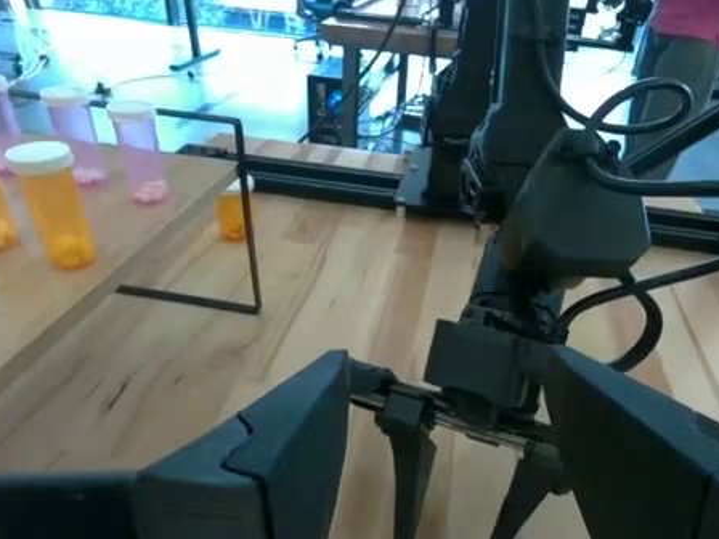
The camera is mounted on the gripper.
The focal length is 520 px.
The point at (281,348) is how far from the camera?
1. 20.6 centimetres
2. 9.4 centimetres
3. 45.1 centimetres
=> 3.
Q: distance between the point at (130,448) and the point at (347,61)?
1. 302.1 centimetres
2. 521.5 centimetres
3. 175.0 centimetres
=> 3.
Give me the depth of the point at (64,44).
1. 229.8 centimetres
2. 735.3 centimetres
3. 411.0 centimetres
4. 1315.5 centimetres
=> 3.
Any idea how far the point at (313,308) is from the point at (64,44)?
1. 211.4 centimetres
2. 98.0 centimetres
3. 456.0 centimetres
4. 983.6 centimetres
=> 3.
Is the separation between the point at (130,448) and the camera under 90 centimetres?
1. No
2. Yes
=> 2.
Estimate the real-world distance between the point at (349,106) and the point at (281,348).
1. 111.8 centimetres
2. 246.7 centimetres
3. 166.1 centimetres
=> 3.
